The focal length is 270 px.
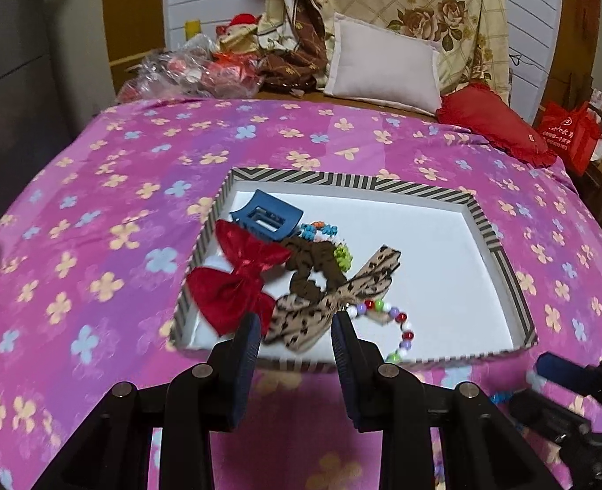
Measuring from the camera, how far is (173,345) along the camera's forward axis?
174mm

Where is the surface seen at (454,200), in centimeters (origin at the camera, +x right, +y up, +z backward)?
(21.4, 6.3, -33.5)

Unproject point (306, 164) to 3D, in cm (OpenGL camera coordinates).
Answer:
(0.9, 11.7, -38.6)

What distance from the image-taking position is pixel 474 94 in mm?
680

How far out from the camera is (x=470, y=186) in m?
0.41

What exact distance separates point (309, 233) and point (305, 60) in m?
0.72

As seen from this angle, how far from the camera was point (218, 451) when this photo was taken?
0.15 metres

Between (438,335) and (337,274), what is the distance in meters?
0.12

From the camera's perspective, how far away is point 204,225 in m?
0.25

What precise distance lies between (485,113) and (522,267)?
0.60 metres

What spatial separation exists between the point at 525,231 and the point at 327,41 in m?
0.87

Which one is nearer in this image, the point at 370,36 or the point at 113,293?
the point at 113,293

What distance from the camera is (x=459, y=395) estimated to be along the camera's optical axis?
6.2 centimetres

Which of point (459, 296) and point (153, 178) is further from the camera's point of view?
point (153, 178)

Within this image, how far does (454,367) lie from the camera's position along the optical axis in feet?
0.66

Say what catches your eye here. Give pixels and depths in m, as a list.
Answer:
- brown scrunchie [306,269]: 0.241 m
- pink flowered bedspread [98,217]: 0.309 m
- leopard bow [332,297]: 0.226 m
- striped-rim tray [341,180]: 0.330 m
- red cushion [492,124]: 0.597 m
- red bow [239,280]: 0.195 m

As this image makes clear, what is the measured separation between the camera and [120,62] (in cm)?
85.1

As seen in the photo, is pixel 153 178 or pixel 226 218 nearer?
pixel 226 218
